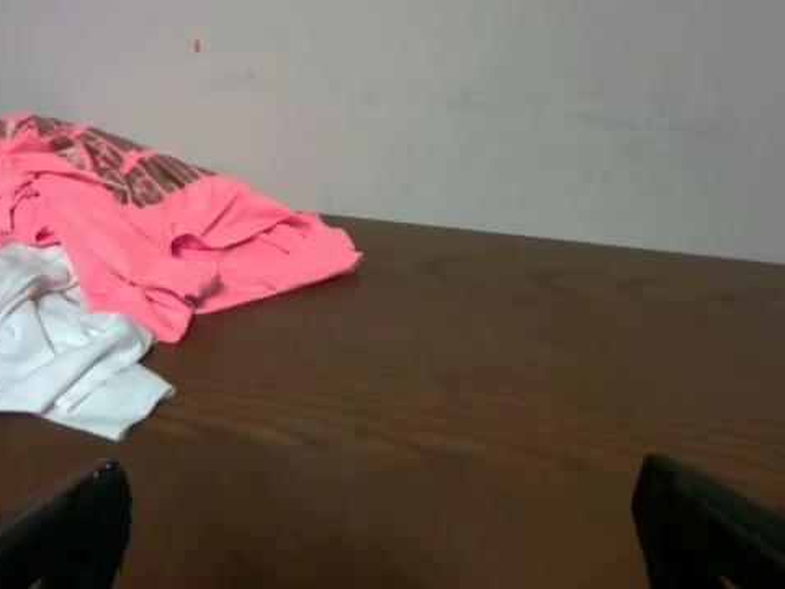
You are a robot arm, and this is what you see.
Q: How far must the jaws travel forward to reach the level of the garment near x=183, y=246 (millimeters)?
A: 368 millimeters
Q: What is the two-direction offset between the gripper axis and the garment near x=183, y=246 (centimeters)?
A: left by 16.6 centimeters, down by 9.5 centimeters
